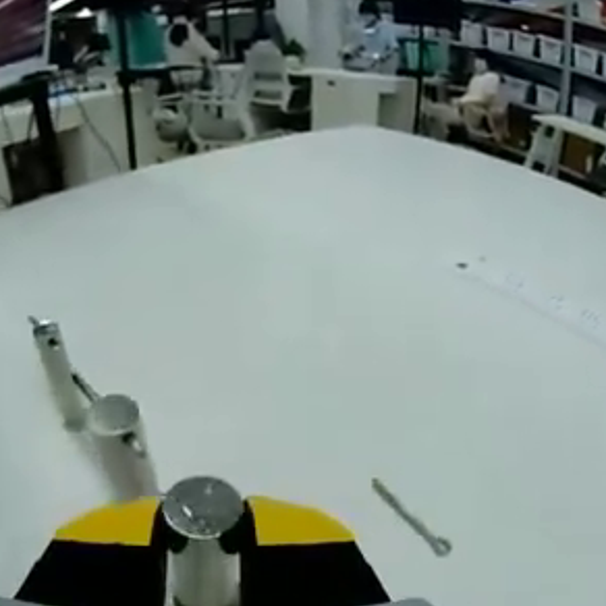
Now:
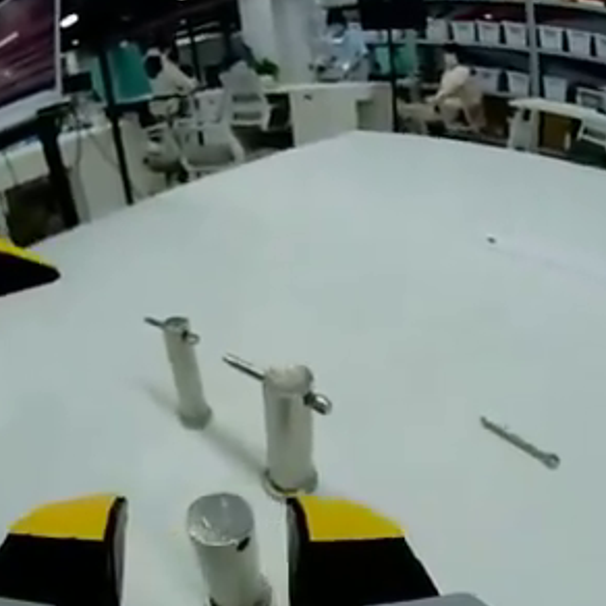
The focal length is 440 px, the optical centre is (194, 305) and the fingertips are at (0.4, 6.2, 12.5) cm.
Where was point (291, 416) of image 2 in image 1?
[121, 449]
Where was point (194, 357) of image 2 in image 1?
[62, 364]
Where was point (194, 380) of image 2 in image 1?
[67, 385]
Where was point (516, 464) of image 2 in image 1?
[403, 543]
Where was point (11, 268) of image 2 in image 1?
out of view
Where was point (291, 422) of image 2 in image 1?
[124, 454]
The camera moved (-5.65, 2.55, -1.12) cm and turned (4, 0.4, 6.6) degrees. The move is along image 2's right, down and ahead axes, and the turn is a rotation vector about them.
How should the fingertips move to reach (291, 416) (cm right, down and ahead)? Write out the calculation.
In image 1: (121, 449)
Lens distortion: small
With the camera's turn undone = (121, 449) rotated by (-4, -0.4, -6.6) degrees = (135, 492)
Parallax in x = 135 - 291 = -156 px
Pixels from centre = 135 - 194 = -59 px
Depth = (focal length * move right - pixels from centre * move ahead) / parallax = (440 * (-5.65) - (-59) * (-1.12)) / (-156) = (-2486 - 66.08) / (-156) = -2552.08 / (-156) = 16.4 cm
Right of the camera: about 3.8 cm
Down from the camera: about 4.3 cm
From the fingertips = (right, down, depth) - fingertips = (3.8, 4.3, 16.4) - (0.4, 6.2, 12.5) = (3.4, -1.9, 3.9) cm
Between the fingers? no
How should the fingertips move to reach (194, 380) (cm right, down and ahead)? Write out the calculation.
In image 1: (67, 385)
Lens distortion: small
With the camera's turn undone = (67, 385) rotated by (-4, -0.4, -6.6) degrees = (74, 432)
Parallax in x = 74 - 194 = -120 px
Pixels from centre = 74 - 194 = -120 px
Depth = (focal length * move right - pixels from centre * move ahead) / parallax = (440 * (-5.65) - (-120) * (-1.12)) / (-120) = (-2486 - 134.4) / (-120) = -2620.4 / (-120) = 21.8 cm
Right of the camera = (x - centre x) * depth / focal length = (194 - 194) * 21.8 / 440 = 0.0 cm
Down from the camera = (y - centre y) * depth / focal length = (380 - 305) * 21.8 / 440 = 3.7 cm
From the fingertips = (right, down, depth) - fingertips = (0.0, 3.7, 21.8) - (0.4, 6.2, 12.5) = (-0.4, -2.5, 9.3) cm
Between the fingers? no
